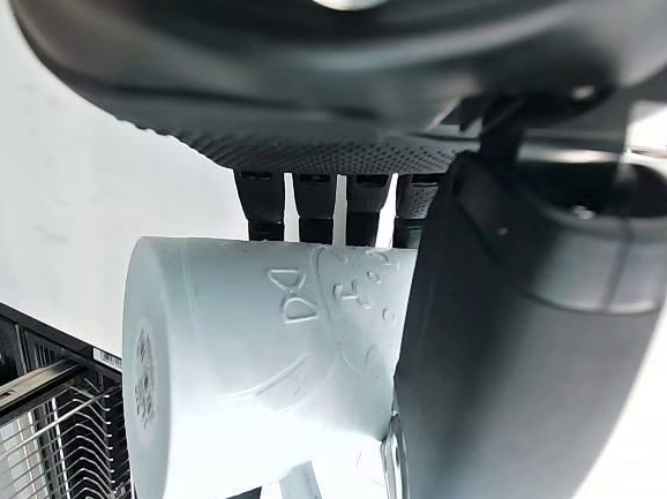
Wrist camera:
Which of these two is further from the camera: the spot at (186, 394), the spot at (304, 210)?
The spot at (304, 210)
Estimate, in the real 3D scene, the distance from the spot at (352, 376) to the spot at (304, 210). [cm] Round it. Spell it out.
Eight centimetres
In this picture, how far from the camera is the spot at (341, 129) (cm)? Round it. Spell it out.
Six centimetres
which is nearer, the spot at (352, 376) or the spot at (314, 110)
The spot at (314, 110)
distance from camera to the spot at (65, 166) (cm)? Round it. Spell it out.
Thirty-one centimetres
Tell me how far into the scene the spot at (330, 446) sits, measured from the camera. [cm] Round it. Spell it out.
Eight centimetres
In the actual world, the spot at (186, 394) is how far from the spot at (65, 166) (cm)? Round it. Spell it out.
Thirty-three centimetres
